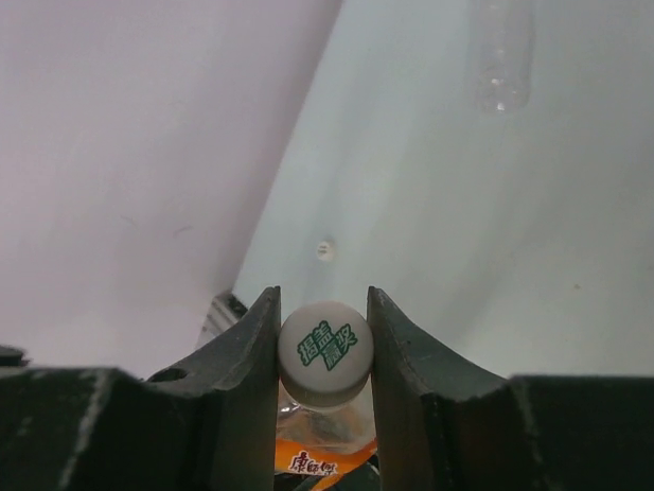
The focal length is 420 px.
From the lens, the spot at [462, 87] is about 53 cm away.
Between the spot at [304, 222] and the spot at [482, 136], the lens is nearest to the spot at [482, 136].
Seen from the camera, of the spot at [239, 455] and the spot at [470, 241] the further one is the spot at [470, 241].
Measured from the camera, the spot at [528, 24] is 47 cm away.
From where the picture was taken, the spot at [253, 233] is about 84 cm away.
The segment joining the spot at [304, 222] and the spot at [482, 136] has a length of 33 cm.
